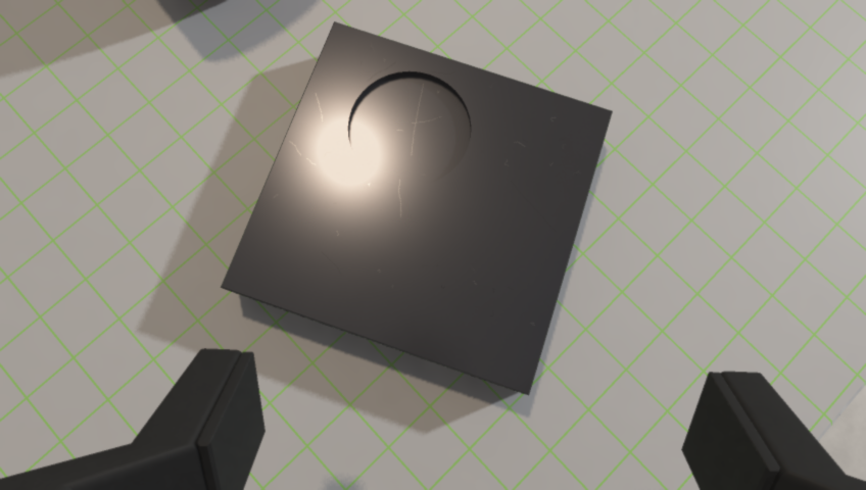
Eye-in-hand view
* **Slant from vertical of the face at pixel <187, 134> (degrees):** 90 deg
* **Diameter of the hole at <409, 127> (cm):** 4 cm
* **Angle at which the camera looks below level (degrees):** 78 deg
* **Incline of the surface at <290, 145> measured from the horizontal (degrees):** 0 deg
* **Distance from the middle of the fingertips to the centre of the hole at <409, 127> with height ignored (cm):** 9 cm
